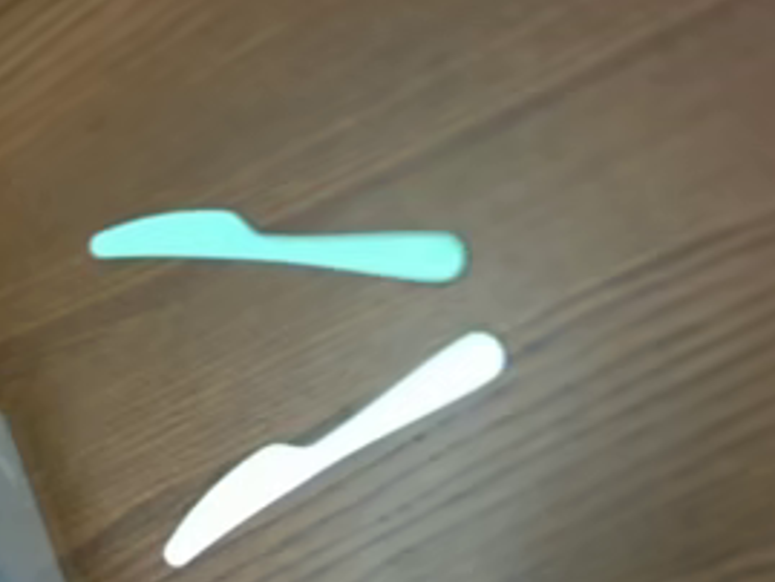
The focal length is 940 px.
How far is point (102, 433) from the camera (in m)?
0.447
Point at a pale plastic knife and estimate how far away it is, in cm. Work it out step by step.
Position in the image: (465, 367)
Edges: (171, 536), (498, 342)
Apparent size = sqrt((498 - 171)^2 + (536 - 342)^2) = 380 px
Physical size: about 17.1 cm
Distance = focal length * physical size / apparent size = 940 * 17.1 / 380 = 42.3 cm
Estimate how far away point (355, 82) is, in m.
0.417
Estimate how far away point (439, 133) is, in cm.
40.6
